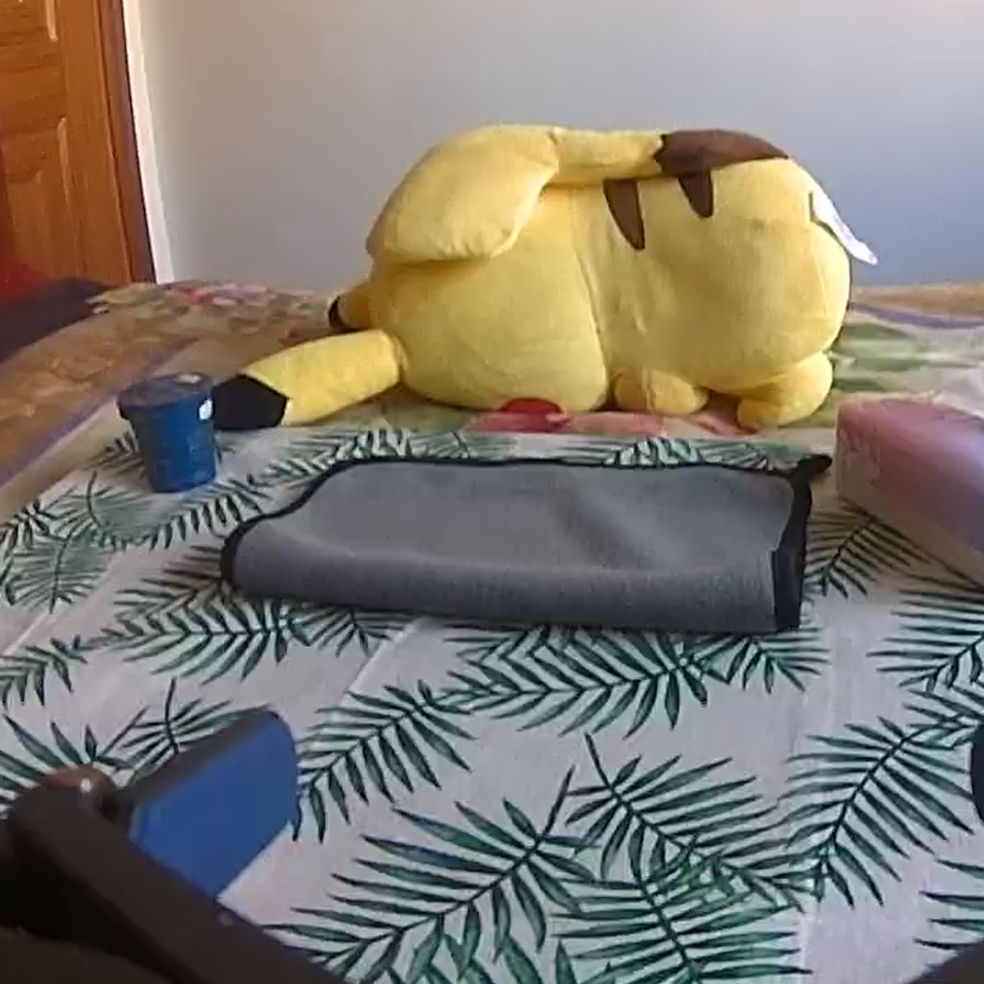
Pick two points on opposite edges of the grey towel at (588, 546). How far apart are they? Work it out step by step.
True size ≈ 29.9 cm
Edges: (226, 548), (803, 545)
Size in pixels = √((803 - 226)² + (548 - 545)²) = 577 px
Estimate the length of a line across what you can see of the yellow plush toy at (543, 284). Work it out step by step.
True size ≈ 21.6 cm
Edges: (543, 126), (544, 399)
Size in pixels = √((544 - 543)² + (399 - 126)²) = 273 px
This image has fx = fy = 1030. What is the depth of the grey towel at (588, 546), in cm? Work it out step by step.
Depth = focal length × true size / size in pixels = 1030 × 29.9 / 577 = 53.4 cm
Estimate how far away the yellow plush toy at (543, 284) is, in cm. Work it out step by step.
Depth = focal length × true size / size in pixels = 1030 × 21.6 / 273 = 81.5 cm
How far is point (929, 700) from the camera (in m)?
0.414
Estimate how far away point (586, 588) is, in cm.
47.6
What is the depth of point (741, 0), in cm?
159.7
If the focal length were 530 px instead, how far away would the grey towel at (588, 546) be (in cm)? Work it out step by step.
Depth = focal length × true size / size in pixels = 530 × 29.9 / 577 = 27.5 cm
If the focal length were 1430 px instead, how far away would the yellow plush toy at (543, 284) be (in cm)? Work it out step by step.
Depth = focal length × true size / size in pixels = 1430 × 21.6 / 273 = 113.1 cm
